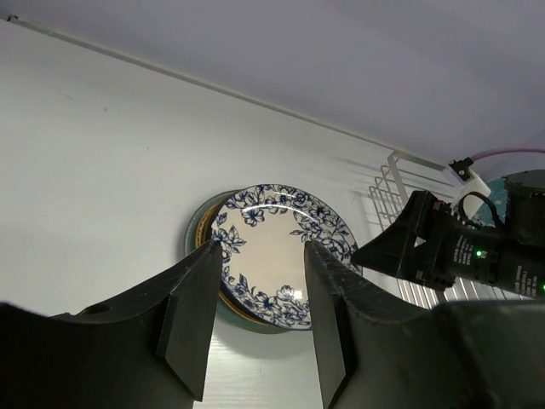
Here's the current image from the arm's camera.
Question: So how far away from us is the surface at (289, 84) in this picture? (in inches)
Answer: 28.1 in from the camera.

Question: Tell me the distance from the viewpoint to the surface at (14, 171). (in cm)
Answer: Maybe 39.3 cm.

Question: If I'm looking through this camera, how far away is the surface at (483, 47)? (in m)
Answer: The camera is 0.667 m from the surface at (483, 47).

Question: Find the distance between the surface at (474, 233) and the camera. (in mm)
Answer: Somewhere near 338 mm.

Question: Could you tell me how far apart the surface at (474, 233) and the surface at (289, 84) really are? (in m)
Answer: They're about 0.507 m apart.

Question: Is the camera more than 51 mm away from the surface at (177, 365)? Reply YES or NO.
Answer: YES

